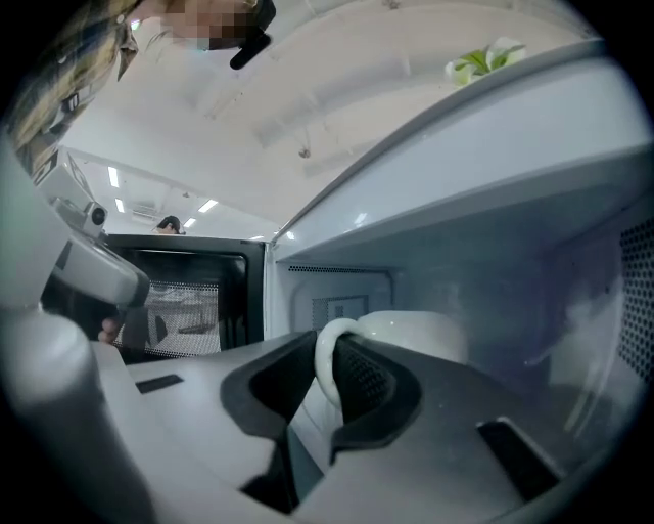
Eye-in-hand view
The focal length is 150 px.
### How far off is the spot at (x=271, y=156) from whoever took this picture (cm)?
282.4 cm.

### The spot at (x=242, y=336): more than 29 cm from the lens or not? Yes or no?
No.

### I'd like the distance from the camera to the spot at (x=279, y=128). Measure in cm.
227.7 cm.

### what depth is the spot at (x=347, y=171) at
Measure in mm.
72 mm.

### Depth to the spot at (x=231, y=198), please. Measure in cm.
236.5 cm.

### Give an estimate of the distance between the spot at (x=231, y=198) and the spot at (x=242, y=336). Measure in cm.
293.6 cm.

